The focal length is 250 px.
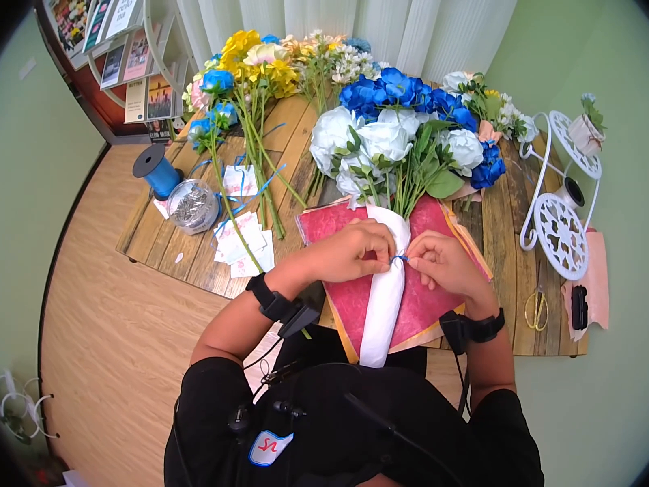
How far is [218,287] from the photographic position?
40.2 cm

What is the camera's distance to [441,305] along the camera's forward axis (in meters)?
0.385

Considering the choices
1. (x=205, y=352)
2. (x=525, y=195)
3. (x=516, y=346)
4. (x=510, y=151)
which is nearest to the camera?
(x=205, y=352)

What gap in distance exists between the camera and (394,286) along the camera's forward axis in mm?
351

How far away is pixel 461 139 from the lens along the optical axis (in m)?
0.363

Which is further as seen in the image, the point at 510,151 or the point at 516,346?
the point at 510,151

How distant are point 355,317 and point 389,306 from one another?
60mm

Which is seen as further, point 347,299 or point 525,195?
point 525,195

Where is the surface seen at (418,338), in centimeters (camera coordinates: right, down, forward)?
(15.2, 15.4, 36.4)

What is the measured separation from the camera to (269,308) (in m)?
0.298

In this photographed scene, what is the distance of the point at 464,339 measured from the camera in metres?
0.310

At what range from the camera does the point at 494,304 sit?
0.919 feet

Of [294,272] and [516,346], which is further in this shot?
[516,346]

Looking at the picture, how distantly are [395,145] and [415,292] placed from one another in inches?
9.31

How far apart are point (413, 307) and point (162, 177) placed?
1.824ft

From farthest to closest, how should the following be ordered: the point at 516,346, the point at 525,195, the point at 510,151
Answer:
the point at 510,151 > the point at 525,195 > the point at 516,346

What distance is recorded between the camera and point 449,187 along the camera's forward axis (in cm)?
42.2

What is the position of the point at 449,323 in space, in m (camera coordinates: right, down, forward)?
(0.180, 0.116, 0.316)

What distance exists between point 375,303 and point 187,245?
356 millimetres

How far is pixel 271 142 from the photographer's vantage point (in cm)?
53.3

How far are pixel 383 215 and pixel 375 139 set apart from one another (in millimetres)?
117

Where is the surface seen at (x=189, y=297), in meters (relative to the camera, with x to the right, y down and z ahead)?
(-0.682, 0.271, 1.109)

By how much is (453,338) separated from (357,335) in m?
0.149
